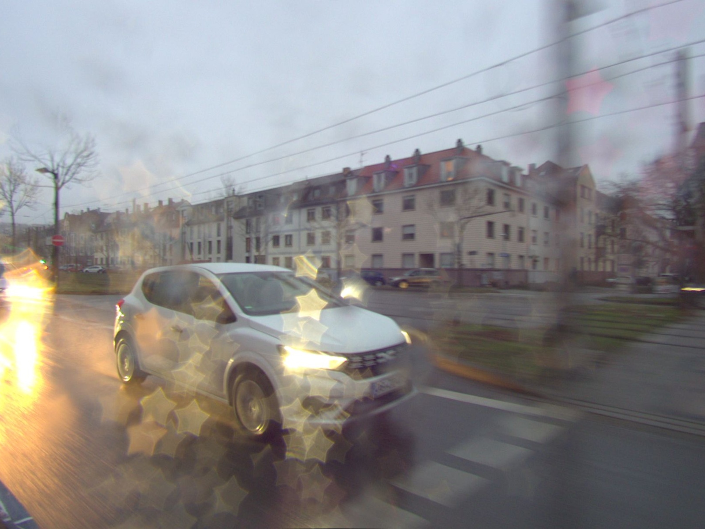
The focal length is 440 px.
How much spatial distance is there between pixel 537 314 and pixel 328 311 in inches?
395

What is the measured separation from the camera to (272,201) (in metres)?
66.1

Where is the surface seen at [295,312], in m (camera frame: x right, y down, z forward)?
(-0.63, 0.51, 4.77)

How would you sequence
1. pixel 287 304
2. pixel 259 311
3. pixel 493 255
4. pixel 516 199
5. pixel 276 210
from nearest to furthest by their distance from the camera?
pixel 259 311 → pixel 287 304 → pixel 493 255 → pixel 516 199 → pixel 276 210

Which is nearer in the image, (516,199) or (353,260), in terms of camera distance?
(516,199)

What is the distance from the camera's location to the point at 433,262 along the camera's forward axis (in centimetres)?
4662

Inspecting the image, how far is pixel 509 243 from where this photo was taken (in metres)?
45.6

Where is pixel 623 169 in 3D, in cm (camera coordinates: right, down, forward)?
(1546, -525, 2567)

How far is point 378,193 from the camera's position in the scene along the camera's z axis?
50555 millimetres

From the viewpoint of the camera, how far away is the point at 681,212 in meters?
14.6

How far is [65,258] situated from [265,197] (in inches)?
1721

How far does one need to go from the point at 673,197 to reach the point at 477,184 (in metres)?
27.2

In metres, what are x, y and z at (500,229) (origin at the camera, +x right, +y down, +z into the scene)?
(14.57, -3.42, 44.04)

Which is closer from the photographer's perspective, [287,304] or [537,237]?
[287,304]

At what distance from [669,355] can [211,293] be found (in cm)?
694

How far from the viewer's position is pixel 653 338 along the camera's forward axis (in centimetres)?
867

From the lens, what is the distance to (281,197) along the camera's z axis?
2460 inches

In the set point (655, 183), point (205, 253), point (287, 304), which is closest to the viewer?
point (287, 304)

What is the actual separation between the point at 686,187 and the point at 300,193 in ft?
164

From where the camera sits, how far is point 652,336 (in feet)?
29.7

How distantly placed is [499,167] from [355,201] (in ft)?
53.1

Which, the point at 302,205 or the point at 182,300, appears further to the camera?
the point at 302,205

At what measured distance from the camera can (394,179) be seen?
50502 mm
